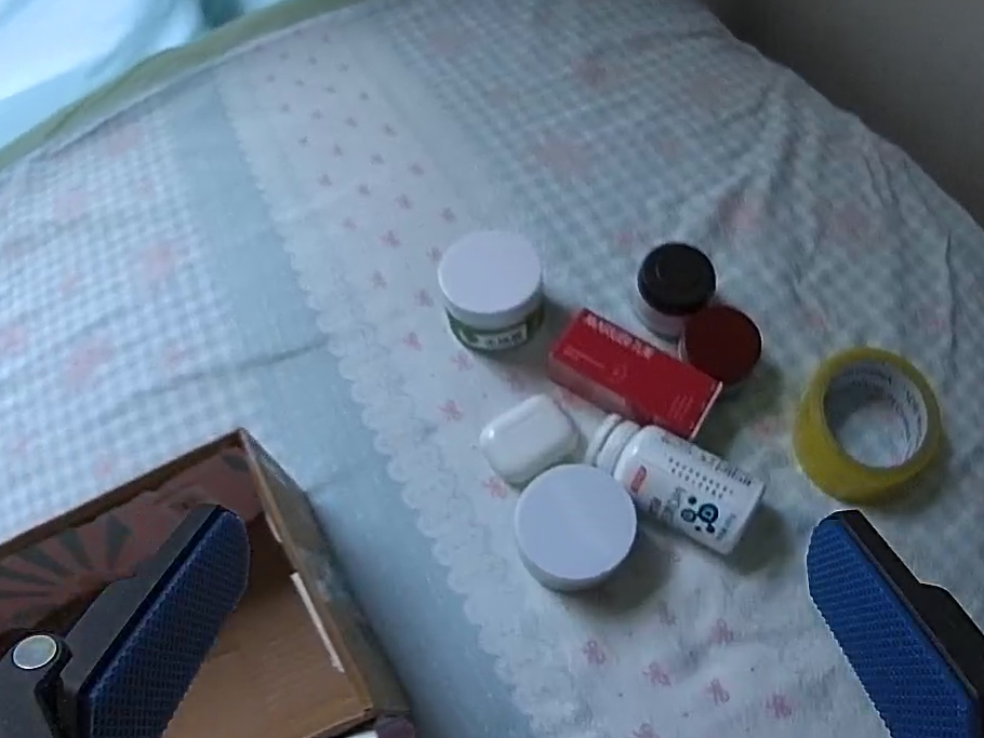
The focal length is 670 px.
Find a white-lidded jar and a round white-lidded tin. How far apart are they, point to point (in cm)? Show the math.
White-lidded jar: pixel (491, 273), depth ≈ 43.3 cm
Round white-lidded tin: pixel (575, 522), depth ≈ 35.9 cm
Offset across the image ≈ 15.1 cm
Depth offset = 43.3 - 35.9 = 7.4 cm
Total distance = √(offset across the image² + depth offset²) = √(15.1² + 7.4²) = 16.8 cm
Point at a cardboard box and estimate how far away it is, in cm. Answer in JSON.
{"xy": [293, 698], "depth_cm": 33.6}
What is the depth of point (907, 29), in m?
0.609
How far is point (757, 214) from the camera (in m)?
0.505
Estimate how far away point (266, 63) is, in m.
0.640
